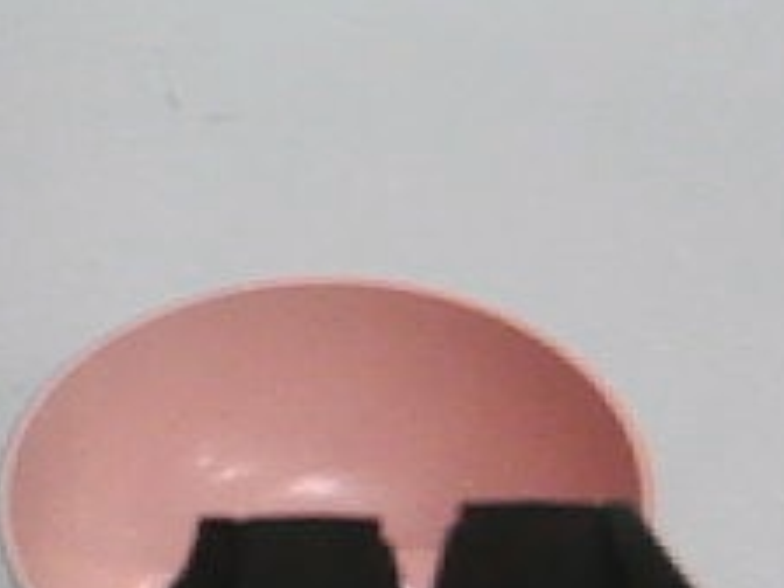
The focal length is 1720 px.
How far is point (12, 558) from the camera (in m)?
0.329
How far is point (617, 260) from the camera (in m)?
0.529
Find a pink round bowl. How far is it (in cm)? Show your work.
Pixel: (369, 400)
Edges: (3, 545), (597, 382)
Span in the image = √((597 − 3)² + (545 − 382)²) = 616 px
Actual span ≈ 13.5 cm
Depth = focal length × actual span / span in the image = 1720 × 13.5 / 616 = 37.7 cm
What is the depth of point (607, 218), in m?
0.548
